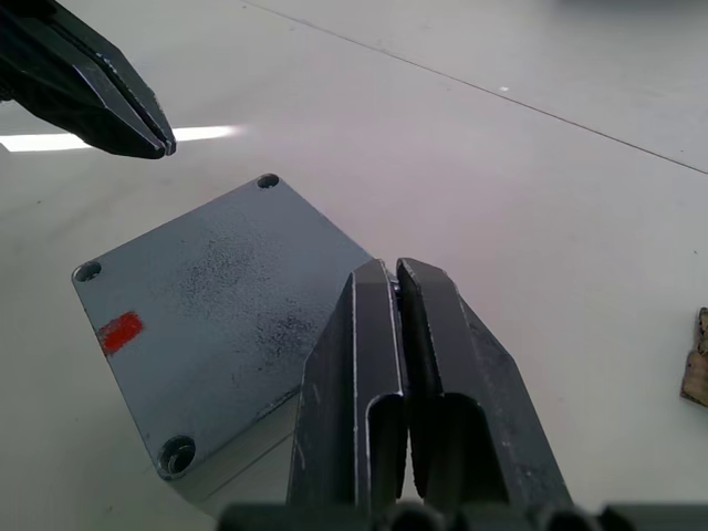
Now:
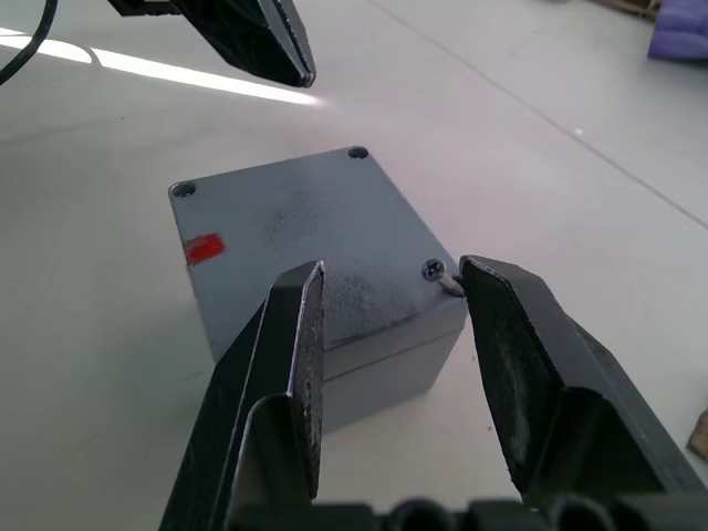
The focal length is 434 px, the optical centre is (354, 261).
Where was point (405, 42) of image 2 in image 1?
[313, 45]
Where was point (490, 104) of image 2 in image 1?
[410, 85]
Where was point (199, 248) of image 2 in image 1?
moved
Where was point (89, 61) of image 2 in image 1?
out of view
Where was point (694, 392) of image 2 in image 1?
[675, 333]
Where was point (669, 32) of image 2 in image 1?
out of view
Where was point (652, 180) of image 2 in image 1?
[588, 119]
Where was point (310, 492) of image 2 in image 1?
on the gripper
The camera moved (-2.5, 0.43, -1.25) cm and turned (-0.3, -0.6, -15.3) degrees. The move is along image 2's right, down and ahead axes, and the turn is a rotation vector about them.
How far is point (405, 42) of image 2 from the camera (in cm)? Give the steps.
Same point in image 1: (313, 45)
Lens distortion: small
With the camera's turn undone = (313, 45) rotated by (0.3, 0.6, 15.3) degrees = (376, 40)
Parallax in x = 376 - 405 = -29 px
Pixels from centre = 376 - 354 = 22 px
Depth = (focal length × move right - pixels from centre × move ahead) / parallax = (434 × (-2.5) - 22 × (-1.25)) / (-29) = (-1085 - (-27.5)) / (-29) = -1057.5 / (-29) = 36.5 cm
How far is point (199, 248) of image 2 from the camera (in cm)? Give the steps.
Same point in image 1: it moved, so can't triangulate
Estimated depth ≈ 12.4 cm
